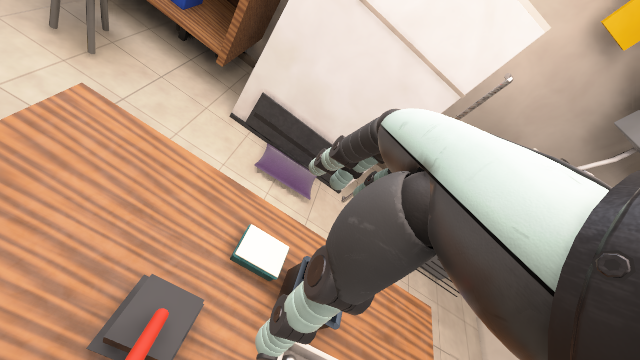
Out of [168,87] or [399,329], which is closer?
[399,329]

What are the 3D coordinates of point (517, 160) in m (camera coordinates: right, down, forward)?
(0.044, -0.004, 0.060)

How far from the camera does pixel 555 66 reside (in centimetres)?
232.7

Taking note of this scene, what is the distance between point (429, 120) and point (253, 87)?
222.1 centimetres

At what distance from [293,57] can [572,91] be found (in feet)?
8.284

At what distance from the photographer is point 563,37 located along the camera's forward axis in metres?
2.184

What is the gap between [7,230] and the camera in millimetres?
623

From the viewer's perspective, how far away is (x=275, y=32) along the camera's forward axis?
5.903 feet

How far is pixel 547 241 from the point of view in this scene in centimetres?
4.5

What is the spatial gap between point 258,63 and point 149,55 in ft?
3.213

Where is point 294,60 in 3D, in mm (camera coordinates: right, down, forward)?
(-180, -845, 1894)

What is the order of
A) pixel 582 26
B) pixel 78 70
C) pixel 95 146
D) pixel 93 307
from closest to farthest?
pixel 93 307
pixel 95 146
pixel 78 70
pixel 582 26

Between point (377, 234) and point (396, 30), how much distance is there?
1.839 meters

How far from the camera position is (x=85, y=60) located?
1.854 meters

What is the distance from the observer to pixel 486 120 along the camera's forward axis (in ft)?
9.120

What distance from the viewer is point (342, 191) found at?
8.870ft

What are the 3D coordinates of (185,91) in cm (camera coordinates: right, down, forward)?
(-111.2, -73.1, 221.4)

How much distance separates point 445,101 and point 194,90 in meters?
1.985

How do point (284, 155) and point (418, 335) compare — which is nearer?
point (418, 335)

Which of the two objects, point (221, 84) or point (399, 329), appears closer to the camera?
point (399, 329)

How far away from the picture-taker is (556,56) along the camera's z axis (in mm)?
2279

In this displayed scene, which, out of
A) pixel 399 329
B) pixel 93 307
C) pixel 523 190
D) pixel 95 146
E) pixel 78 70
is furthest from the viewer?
pixel 78 70

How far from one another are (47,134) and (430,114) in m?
1.063
